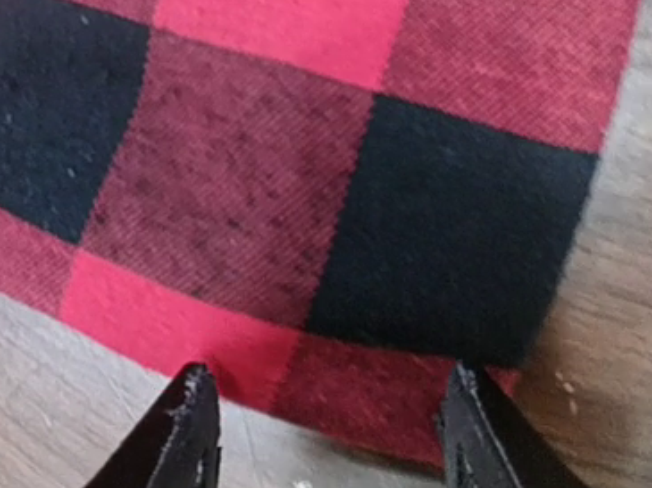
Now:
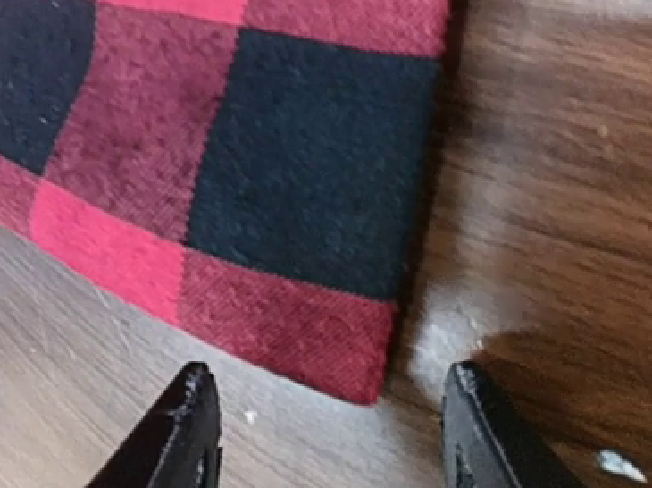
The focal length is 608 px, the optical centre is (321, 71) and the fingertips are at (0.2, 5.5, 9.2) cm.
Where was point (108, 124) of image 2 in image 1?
[177, 188]
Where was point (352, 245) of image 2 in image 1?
[494, 326]
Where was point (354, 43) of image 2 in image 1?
[522, 132]
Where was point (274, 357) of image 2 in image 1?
[388, 427]
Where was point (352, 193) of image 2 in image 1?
[503, 278]
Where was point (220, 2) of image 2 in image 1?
[349, 60]
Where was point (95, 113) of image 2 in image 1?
[154, 171]
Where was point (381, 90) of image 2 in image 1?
[547, 182]
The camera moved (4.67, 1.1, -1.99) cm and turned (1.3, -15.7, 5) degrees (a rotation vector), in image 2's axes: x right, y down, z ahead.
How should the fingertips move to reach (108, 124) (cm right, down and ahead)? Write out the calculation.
Match in image 1: (177, 188)
Lens distortion: small
Corrected for the turn = (177, 188) rotated by (-1.3, 15.7, -5) degrees = (357, 204)
Disparity in x = 357 - 108 = 249 px
Pixels from centre = 357 - 321 = 36 px
Depth = (focal length · move right - pixels from centre · move ahead) / disparity = (608 · 4.67 - 36 · (-1.99)) / 249 = (2839.36 - (-71.64)) / 249 = 2911 / 249 = 11.7 cm
Right of the camera ≈ -4.3 cm
Down from the camera ≈ 1.1 cm
Offset = (right, down, depth) - fingertips = (-4.3, 1.1, 11.7) - (0.2, 5.5, 9.2) = (-4.5, -4.4, 2.5) cm
Would the fingertips close on that exact spot? no
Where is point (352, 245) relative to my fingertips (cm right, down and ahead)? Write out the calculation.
Match in image 1: (494, 326)
Lens distortion: large, but it mostly cancels out here
Corrected for the turn = (494, 326) rotated by (-1.3, 15.7, -5) degrees = (725, 352)
Disparity in x = 725 - 352 = 373 px
Pixels from centre = 725 - 321 = 404 px
Depth = (focal length · move right - pixels from centre · move ahead) / disparity = (608 · 4.67 - 404 · (-1.99)) / 373 = (2839.36 - (-803.96)) / 373 = 3643.32 / 373 = 9.8 cm
Right of the camera = (x - centre x) · depth / focal length = (352 - 321) · 9.8 / 608 = 0.5 cm
Down from the camera = (y - centre y) · depth / focal length = (245 - 71) · 9.8 / 608 = 2.8 cm
Offset = (right, down, depth) - fingertips = (0.5, 2.8, 9.8) - (0.2, 5.5, 9.2) = (0.3, -2.7, 0.6) cm
Would the fingertips close on that exact spot? no
